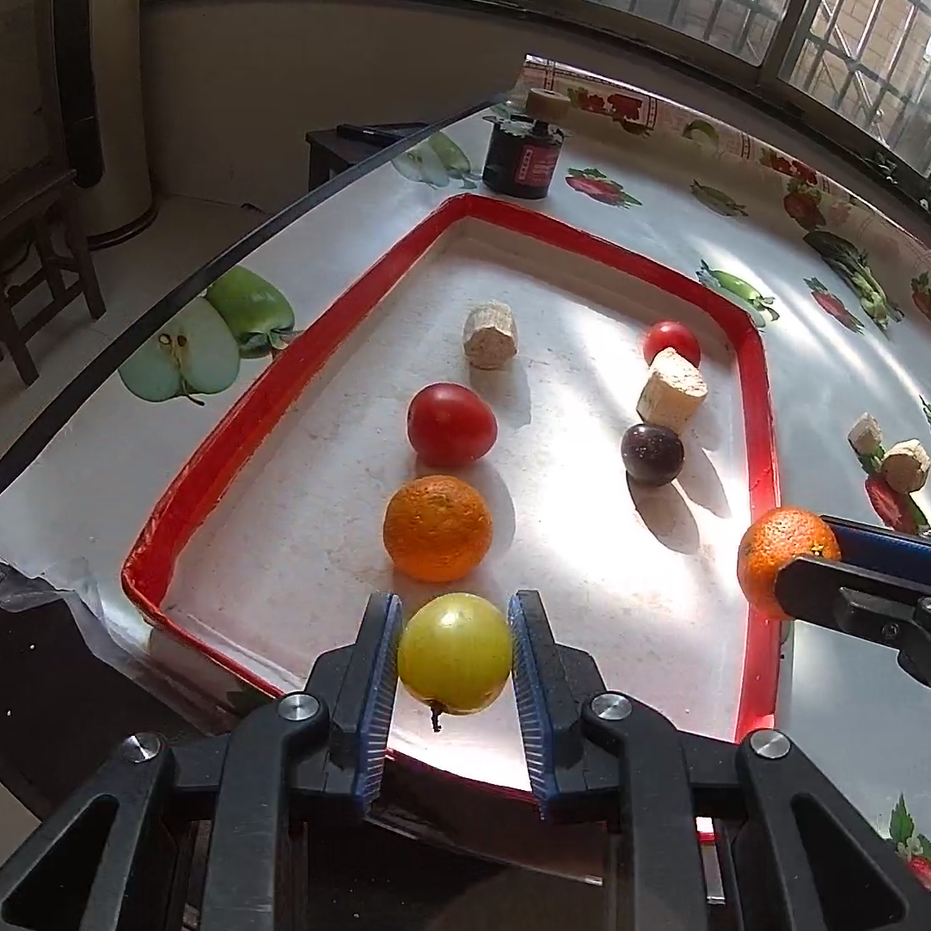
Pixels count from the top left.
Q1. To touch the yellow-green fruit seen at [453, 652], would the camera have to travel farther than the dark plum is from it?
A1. no

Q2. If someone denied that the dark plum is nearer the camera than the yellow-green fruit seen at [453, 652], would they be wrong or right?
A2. right

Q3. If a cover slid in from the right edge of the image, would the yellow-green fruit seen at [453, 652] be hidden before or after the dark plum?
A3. after

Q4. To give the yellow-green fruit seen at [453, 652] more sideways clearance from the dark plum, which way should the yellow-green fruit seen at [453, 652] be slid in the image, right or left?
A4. left

